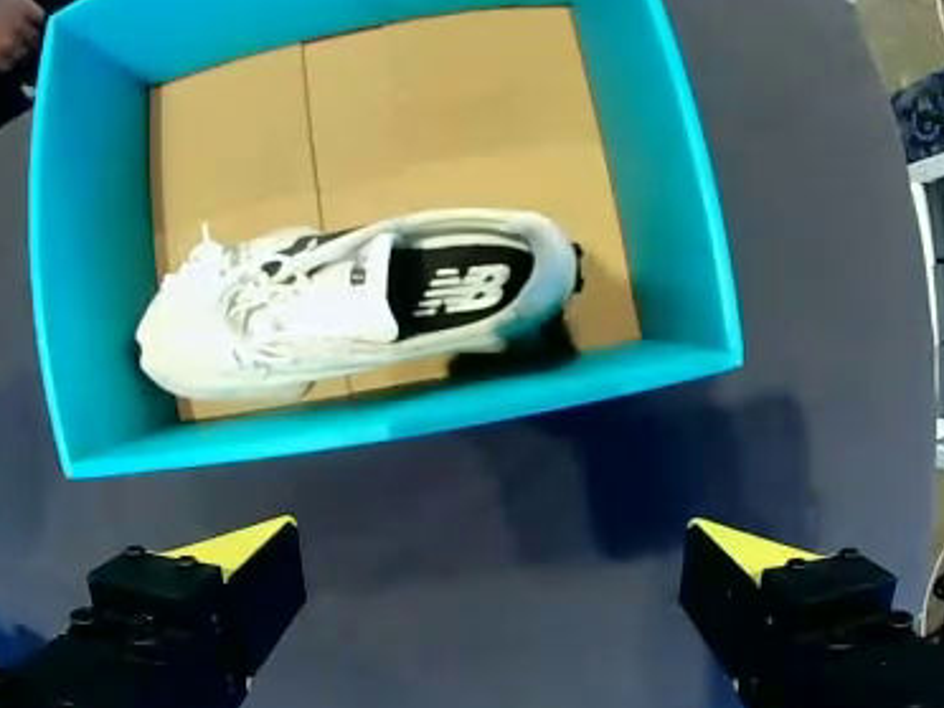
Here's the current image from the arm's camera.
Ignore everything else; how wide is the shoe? 7.2 centimetres
